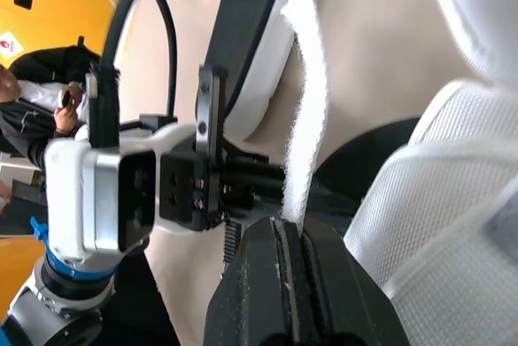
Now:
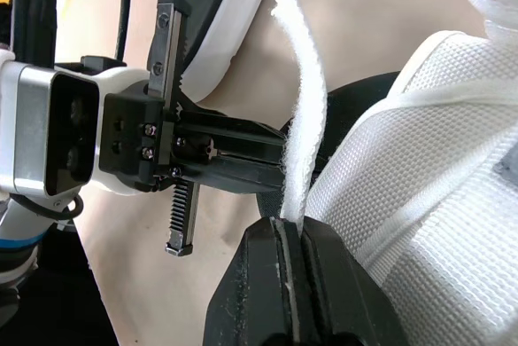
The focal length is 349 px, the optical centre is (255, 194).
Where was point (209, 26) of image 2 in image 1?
[247, 73]
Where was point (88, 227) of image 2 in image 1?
[155, 254]
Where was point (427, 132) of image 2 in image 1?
[440, 183]
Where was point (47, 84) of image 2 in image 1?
[115, 166]
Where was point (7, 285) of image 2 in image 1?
[92, 309]
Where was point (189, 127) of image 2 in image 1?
[233, 175]
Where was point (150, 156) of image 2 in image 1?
[201, 206]
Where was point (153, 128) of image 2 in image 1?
[202, 181]
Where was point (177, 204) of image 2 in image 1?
[228, 242]
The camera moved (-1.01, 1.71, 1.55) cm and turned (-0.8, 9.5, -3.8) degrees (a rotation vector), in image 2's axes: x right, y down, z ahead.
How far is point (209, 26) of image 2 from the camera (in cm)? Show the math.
Match in image 1: (247, 73)
Lens distortion: small
Without the rotation = (247, 73) rotated by (0.8, -9.5, 3.8) degrees = (197, 63)
Disparity in y = 63 - 26 = 37 px
Pixels from centre = 63 - 194 = -131 px
Depth = (focal length * move down - pixels from centre * move ahead) / disparity = (349 * 1.71 - (-131) * 1.55) / 37 = (596.79 - (-203.05)) / 37 = 799.84 / 37 = 21.6 cm
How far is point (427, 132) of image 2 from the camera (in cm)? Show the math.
Match in image 1: (440, 183)
Lens distortion: small
Without the rotation = (440, 183) rotated by (0.8, -9.5, 3.8) degrees = (372, 189)
Disparity in y = 189 - 132 = 57 px
Pixels from centre = 189 - 194 = -5 px
Depth = (focal length * move down - pixels from centre * move ahead) / disparity = (349 * 1.71 - (-5) * 1.55) / 57 = (596.79 - (-7.75)) / 57 = 604.54 / 57 = 10.6 cm
